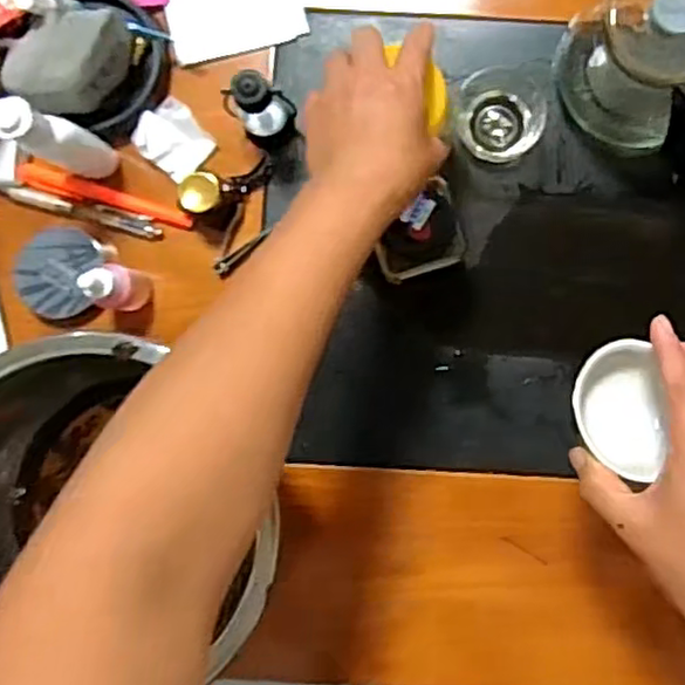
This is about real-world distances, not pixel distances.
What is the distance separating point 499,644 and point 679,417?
0.276 m

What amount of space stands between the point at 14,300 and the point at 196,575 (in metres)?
0.417

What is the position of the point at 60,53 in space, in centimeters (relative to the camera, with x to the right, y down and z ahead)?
(-20.8, -21.9, 58.7)

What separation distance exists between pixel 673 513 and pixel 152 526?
0.859 ft

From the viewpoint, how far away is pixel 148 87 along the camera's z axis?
62.3 cm

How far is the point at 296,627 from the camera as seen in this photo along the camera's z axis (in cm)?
60.2

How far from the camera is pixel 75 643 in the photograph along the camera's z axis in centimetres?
26.9

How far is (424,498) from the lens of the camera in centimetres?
60.4

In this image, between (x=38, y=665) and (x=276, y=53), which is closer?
(x=38, y=665)

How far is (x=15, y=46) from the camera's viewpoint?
58.1 centimetres

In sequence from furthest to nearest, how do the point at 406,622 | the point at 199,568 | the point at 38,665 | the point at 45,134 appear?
the point at 406,622, the point at 45,134, the point at 199,568, the point at 38,665

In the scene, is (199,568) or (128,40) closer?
(199,568)

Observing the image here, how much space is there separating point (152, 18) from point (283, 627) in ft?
1.627

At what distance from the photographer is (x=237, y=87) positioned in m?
0.530

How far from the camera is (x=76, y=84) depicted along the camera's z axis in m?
0.586

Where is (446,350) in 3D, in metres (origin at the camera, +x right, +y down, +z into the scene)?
(0.086, 0.006, 0.605)

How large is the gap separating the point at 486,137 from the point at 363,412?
0.791ft

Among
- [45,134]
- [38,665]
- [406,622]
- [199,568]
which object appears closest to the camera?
[38,665]

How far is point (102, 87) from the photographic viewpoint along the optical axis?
604mm

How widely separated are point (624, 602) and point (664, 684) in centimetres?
6.0

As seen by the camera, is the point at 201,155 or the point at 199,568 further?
the point at 201,155

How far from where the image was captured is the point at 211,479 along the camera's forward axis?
32.5cm

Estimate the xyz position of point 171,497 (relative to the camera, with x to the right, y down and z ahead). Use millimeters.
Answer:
(-64, 59, 312)
